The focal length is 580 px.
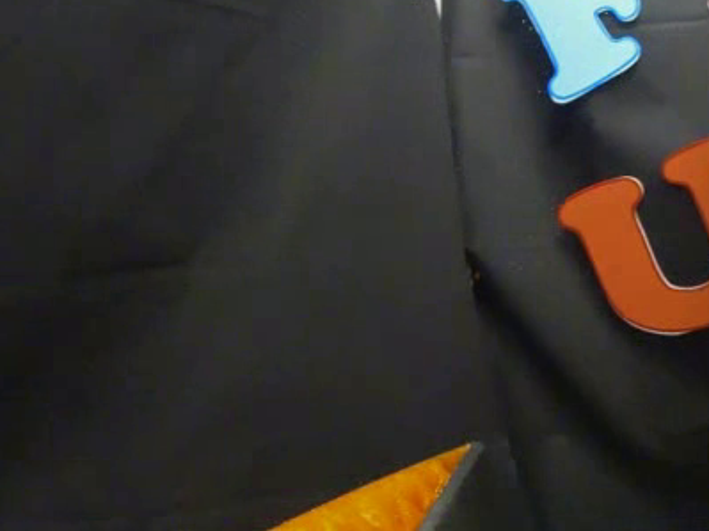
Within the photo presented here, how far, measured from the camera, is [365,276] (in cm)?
87.8

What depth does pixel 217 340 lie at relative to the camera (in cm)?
72.9

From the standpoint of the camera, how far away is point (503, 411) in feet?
3.455

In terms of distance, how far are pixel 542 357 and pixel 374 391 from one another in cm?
33.1

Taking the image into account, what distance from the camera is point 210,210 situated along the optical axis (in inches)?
28.62

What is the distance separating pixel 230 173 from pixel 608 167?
59.3 centimetres

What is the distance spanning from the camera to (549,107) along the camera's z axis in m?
0.906

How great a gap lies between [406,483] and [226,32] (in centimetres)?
73.2

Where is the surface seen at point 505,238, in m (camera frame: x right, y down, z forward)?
(0.265, -0.053, 0.986)

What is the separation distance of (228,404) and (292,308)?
177 millimetres

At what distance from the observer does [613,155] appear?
84.3 cm

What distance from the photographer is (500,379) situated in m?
1.042

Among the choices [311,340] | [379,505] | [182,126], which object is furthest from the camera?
[311,340]

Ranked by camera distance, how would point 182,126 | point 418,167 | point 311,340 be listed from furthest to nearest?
point 418,167 > point 311,340 > point 182,126

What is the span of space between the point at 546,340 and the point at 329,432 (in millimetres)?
437

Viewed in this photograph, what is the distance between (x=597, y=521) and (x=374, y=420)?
548 millimetres

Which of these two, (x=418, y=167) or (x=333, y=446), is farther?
(x=418, y=167)

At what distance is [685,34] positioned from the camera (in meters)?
0.727

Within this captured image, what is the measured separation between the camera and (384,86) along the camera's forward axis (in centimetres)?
89.9

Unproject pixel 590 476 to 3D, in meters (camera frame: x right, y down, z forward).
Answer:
(0.407, 0.476, 0.984)

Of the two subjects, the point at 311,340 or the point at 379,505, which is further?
the point at 311,340

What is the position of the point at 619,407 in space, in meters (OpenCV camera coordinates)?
(0.447, 0.301, 0.926)

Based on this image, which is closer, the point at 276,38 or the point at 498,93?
the point at 276,38
